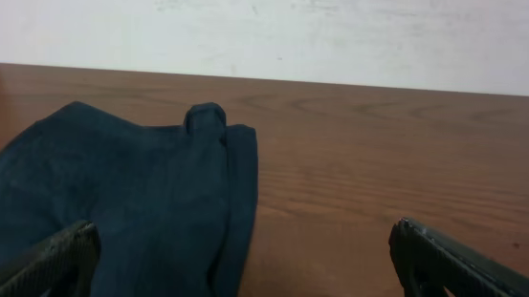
Query: Would you say the blue fabric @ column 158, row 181 is left or right of the gripper?
Result: left
Query: How far forward until the jaws are level with the blue fabric, in centimeters? Leave out the unit.
Result: 17.9
